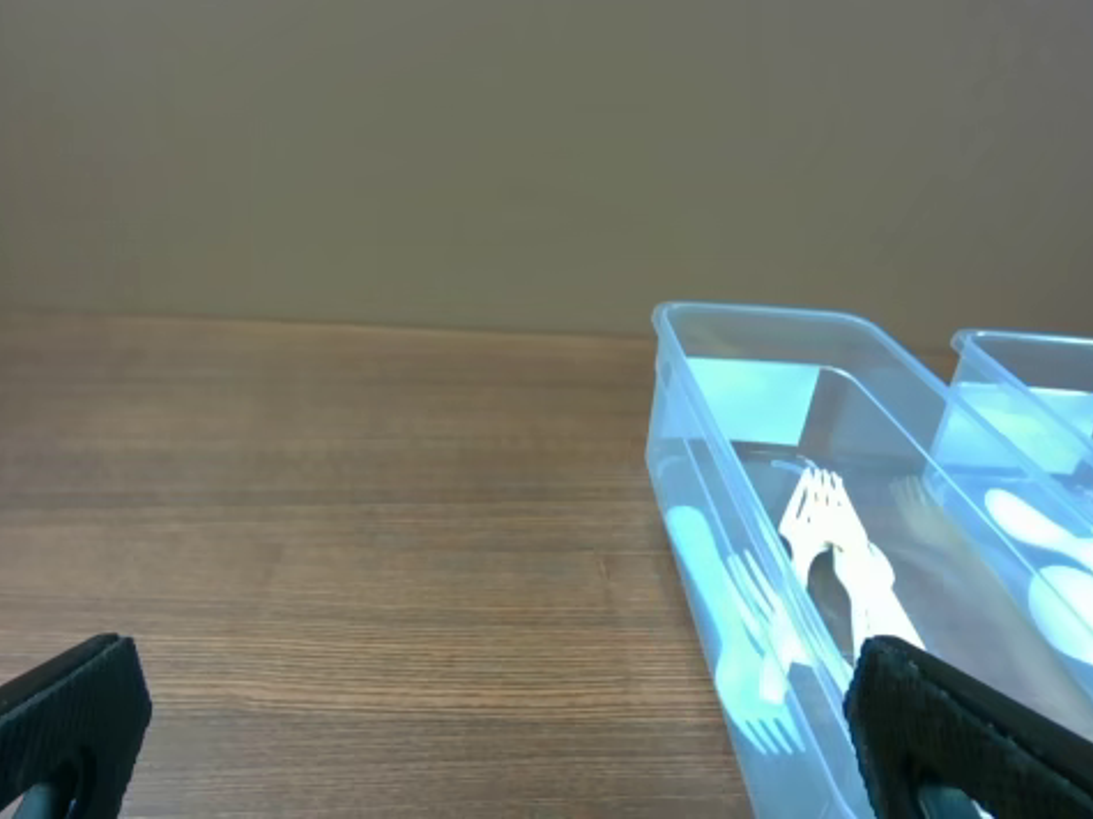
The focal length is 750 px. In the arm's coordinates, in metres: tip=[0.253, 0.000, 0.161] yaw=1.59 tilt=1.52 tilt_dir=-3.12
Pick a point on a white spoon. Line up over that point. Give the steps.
White spoon: pixel (1061, 622)
Spot straight below the gripper: below the image
Offset right in the image ~ 0.287 m
Offset up in the image ~ 0.201 m
Image right, in the arm's axes = (cos(yaw), sin(yaw)) = (cos(1.59), sin(1.59)) = (-0.019, 1.000)
Image up, in the arm's axes = (-sin(yaw), cos(yaw)) = (-1.000, -0.019)
Move = offset right * image right + offset up * image up = 0.287 * (-0.019, 1.000) + 0.201 * (-1.000, -0.019) = (-0.206, 0.283) m
Target = tip + move = (0.253, 0.000) + (-0.206, 0.283) = (0.047, 0.283) m
Distance to move = sqrt((-0.206)**2 + 0.283**2) = 0.350 m
Lined up to begin with (within 0.02 m)? 0.350 >= 0.02, so no
